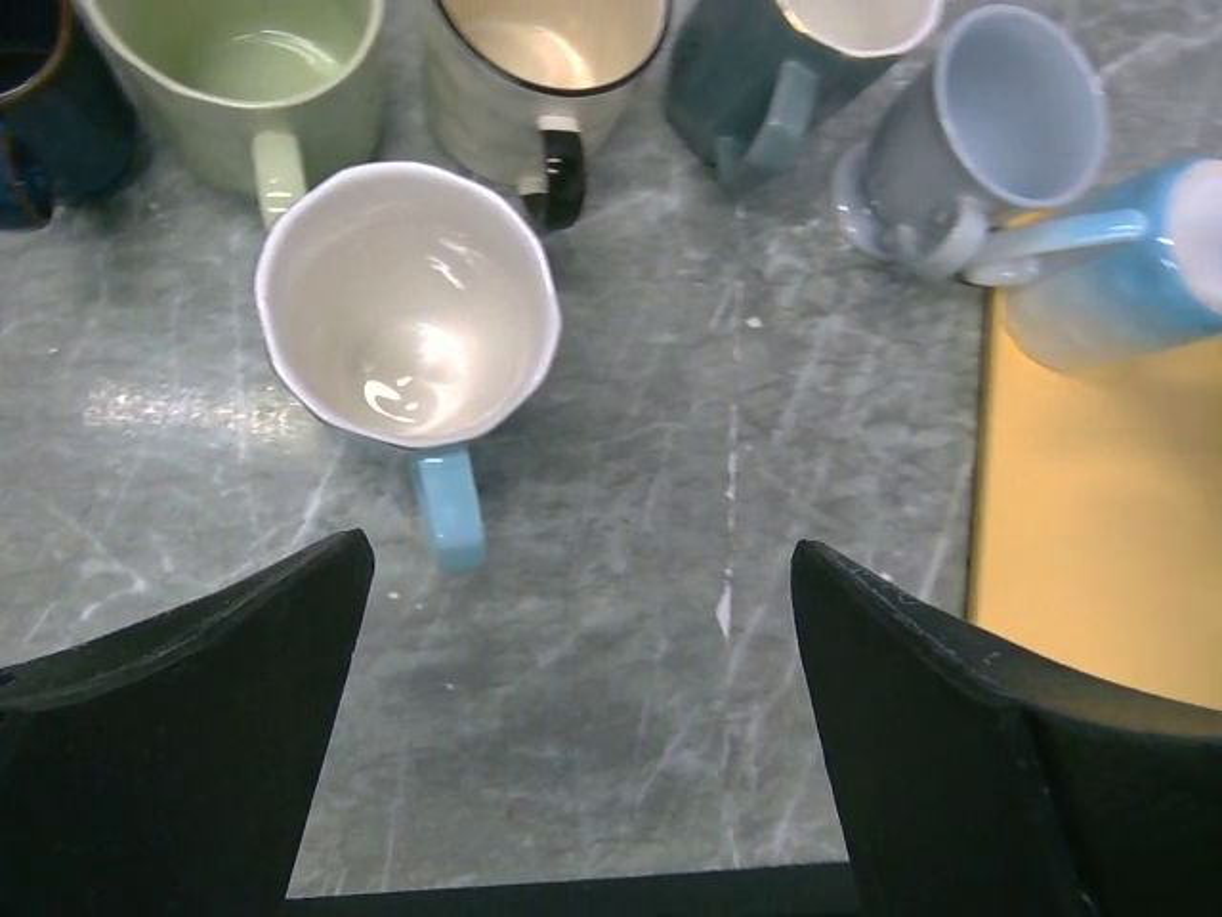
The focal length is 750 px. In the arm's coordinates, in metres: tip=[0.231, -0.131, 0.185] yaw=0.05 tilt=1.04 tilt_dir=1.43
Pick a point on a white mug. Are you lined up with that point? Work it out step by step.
White mug: pixel (407, 306)
Spot straight below the gripper: (466, 554)
Offset right in the image ≈ -0.031 m
Offset up in the image ≈ 0.091 m
Image right, in the arm's axes = (cos(yaw), sin(yaw)) = (cos(0.05), sin(0.05)) = (0.999, 0.050)
Image up, in the arm's axes = (-sin(yaw), cos(yaw)) = (-0.050, 0.999)
Move = offset right × image right + offset up × image up = -0.031 × (0.999, 0.050) + 0.091 × (-0.050, 0.999) = (-0.036, 0.089) m
Goal = tip + move = (0.231, -0.131) + (-0.036, 0.089) = (0.195, -0.042) m
Distance to move = √((-0.036)² + 0.089²) = 0.096 m
Lined up (within 0.02 m)? 0.096 ≥ 0.02, so no
